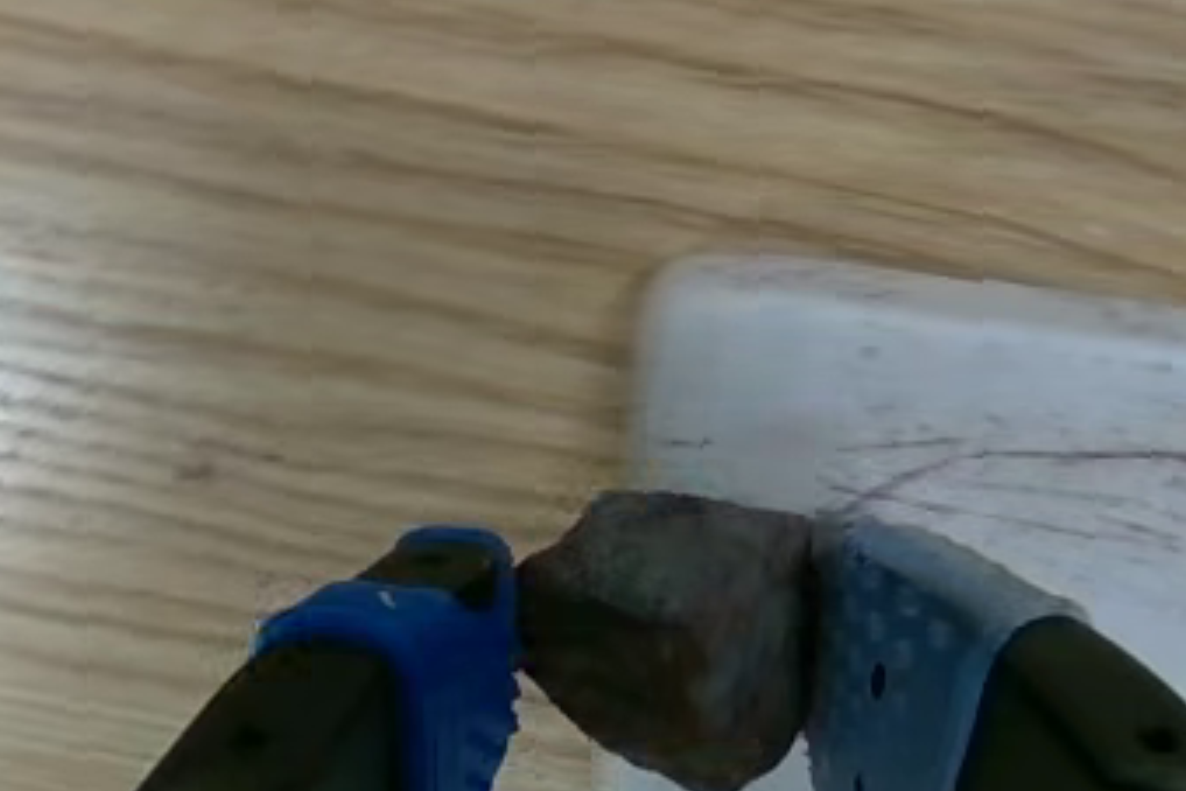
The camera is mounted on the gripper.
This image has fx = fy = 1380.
What camera-frame translation would place the white streak plate near <1096, 537> exactly where the brown-grey mineral near <676, 635> is (left/right, up/down, forward/back)?
1) 32 mm right, 8 mm down and 15 mm forward
2) 32 mm left, 8 mm down and 15 mm forward
2) 32 mm left, 8 mm down and 15 mm forward
Suppose the fingers open to 63 mm. Is the brown-grey mineral narrow enough to slip between them?
1) No
2) Yes
2) Yes
